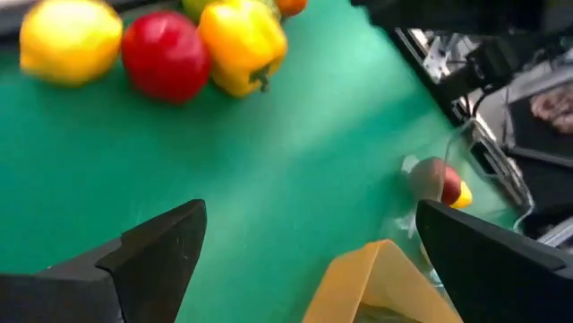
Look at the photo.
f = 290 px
- Suppose you drive the end effector forward by 20 cm. Would you still come up short of the lemon at pixel <70, 31>?
- No
- Shift the hand to face the lemon at pixel <70, 31>: how much over and up or down? Give it in cm. Reply in plain English.
- Pointing the fingers straight at the lemon at pixel <70, 31> calls for a shift of 15.4 cm left and 7.3 cm up.
